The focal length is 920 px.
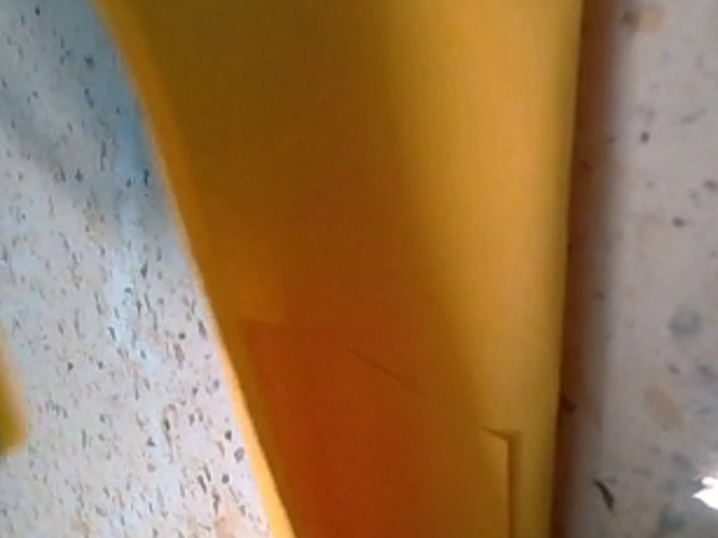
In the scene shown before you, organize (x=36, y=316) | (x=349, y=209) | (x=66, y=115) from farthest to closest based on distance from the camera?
(x=36, y=316) → (x=66, y=115) → (x=349, y=209)

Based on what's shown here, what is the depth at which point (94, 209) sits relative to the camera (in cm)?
15.1

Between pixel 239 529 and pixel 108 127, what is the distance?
6.3 cm

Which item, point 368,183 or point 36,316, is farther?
point 36,316

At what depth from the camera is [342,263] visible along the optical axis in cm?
7.8

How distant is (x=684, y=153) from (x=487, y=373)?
0.021 metres

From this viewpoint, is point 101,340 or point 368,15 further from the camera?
point 101,340

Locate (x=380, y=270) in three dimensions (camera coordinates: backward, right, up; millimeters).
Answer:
(-75, 2, 0)

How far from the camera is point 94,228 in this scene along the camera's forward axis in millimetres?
152

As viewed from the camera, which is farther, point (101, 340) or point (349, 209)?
point (101, 340)

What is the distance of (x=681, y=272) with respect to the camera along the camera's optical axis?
59 mm

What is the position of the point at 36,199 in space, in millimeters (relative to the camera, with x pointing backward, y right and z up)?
(-180, -63, 13)

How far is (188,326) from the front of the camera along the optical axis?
0.411ft

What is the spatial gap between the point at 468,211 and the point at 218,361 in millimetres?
60

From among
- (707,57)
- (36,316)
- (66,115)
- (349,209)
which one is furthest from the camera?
(36,316)

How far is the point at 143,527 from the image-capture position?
0.155 m

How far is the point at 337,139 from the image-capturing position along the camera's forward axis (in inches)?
2.99

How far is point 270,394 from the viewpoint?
86mm

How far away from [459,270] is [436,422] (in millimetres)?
13

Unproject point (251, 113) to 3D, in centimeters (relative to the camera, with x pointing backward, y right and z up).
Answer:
(-8.3, -1.0, 1.3)

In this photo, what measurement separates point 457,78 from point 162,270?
0.244 feet

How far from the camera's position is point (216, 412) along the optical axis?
122mm

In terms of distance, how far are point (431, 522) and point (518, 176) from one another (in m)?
0.030
